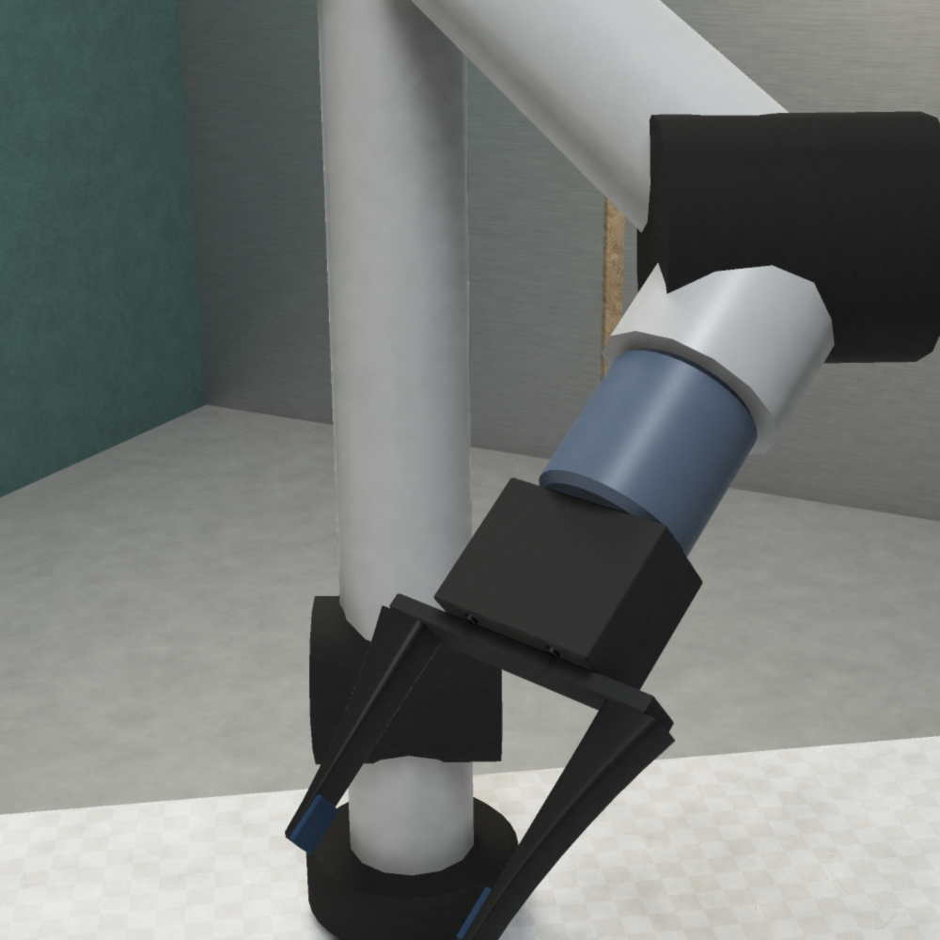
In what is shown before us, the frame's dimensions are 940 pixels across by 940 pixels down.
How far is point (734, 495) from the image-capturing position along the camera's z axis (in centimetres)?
321.3

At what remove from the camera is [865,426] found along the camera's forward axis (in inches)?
121.25

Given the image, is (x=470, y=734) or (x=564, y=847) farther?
(x=470, y=734)

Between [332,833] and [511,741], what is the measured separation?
1.46 metres

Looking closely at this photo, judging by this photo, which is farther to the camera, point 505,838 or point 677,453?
point 505,838

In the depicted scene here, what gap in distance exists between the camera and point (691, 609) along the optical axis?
2695 millimetres

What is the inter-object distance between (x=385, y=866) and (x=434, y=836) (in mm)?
31

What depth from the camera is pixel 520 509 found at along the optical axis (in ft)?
1.65

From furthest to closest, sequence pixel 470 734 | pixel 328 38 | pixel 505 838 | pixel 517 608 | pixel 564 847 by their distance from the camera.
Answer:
pixel 505 838 → pixel 470 734 → pixel 328 38 → pixel 517 608 → pixel 564 847

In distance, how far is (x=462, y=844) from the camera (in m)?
0.81

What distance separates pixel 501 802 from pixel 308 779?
129.7 cm

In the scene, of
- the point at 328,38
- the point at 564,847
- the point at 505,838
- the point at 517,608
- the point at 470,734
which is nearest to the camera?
the point at 564,847

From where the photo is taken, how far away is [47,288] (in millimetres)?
3277

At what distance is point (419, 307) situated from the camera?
2.326ft

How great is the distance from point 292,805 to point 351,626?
207mm

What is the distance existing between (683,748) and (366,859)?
4.927 ft

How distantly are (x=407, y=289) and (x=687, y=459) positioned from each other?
0.25 meters

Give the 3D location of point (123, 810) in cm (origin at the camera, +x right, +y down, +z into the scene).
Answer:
(-20.6, 20.2, 92.3)

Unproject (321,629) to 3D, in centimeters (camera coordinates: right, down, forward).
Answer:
(-7.3, 7.8, 76.6)

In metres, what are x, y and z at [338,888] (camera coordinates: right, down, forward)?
(-0.067, 0.213, 0.792)

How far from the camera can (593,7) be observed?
57.1cm

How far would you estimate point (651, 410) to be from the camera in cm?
49.1
